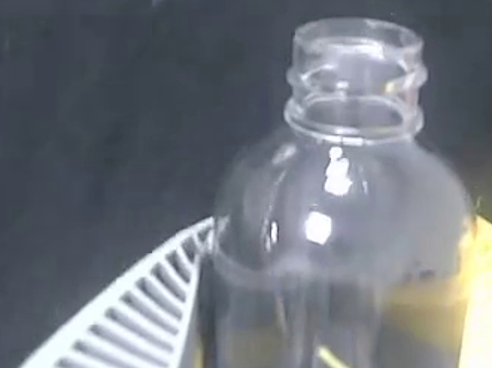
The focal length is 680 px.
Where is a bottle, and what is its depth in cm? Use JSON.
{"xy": [345, 222], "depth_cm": 9.8}
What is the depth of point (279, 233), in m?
0.100
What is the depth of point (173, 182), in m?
0.240
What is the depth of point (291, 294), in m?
0.098
